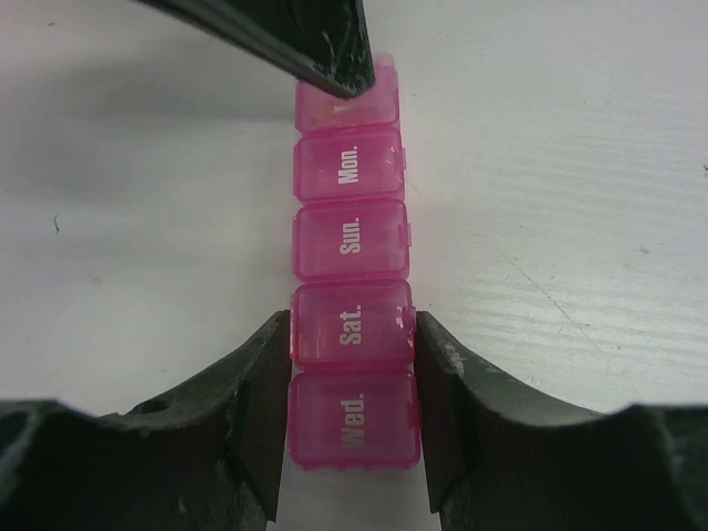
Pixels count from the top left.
Say the depth of the point at (x=534, y=394). (Unit: centimetres) Return JSON.
=> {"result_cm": 7.9}
how far the point at (x=214, y=292) from the point at (x=355, y=375)
(Unit: centimetres) Return JSON.
=> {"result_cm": 7.2}
closer to camera: the point at (x=320, y=117) or the point at (x=355, y=375)? Return JSON.
=> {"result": "point at (x=355, y=375)"}
Assess if the point at (x=501, y=279) is at a larger distance from the camera than the point at (x=165, y=112). Return JSON.
=> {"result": false}
How far from the camera would you say the point at (x=214, y=292) is in centimetres? Return JSON.
=> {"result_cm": 17.0}
